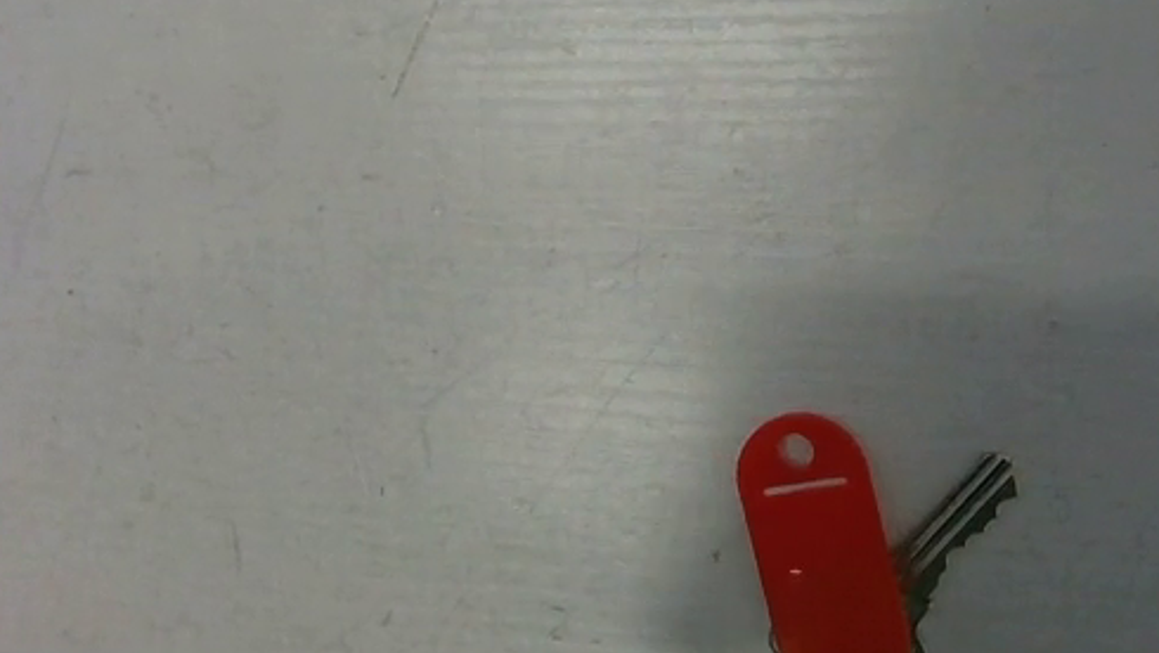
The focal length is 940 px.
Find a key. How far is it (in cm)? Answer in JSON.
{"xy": [975, 502], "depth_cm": 14.1}
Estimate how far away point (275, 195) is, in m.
0.163
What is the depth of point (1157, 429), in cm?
13.1
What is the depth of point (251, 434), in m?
0.180
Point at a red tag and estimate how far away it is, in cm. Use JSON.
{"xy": [829, 573], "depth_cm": 14.0}
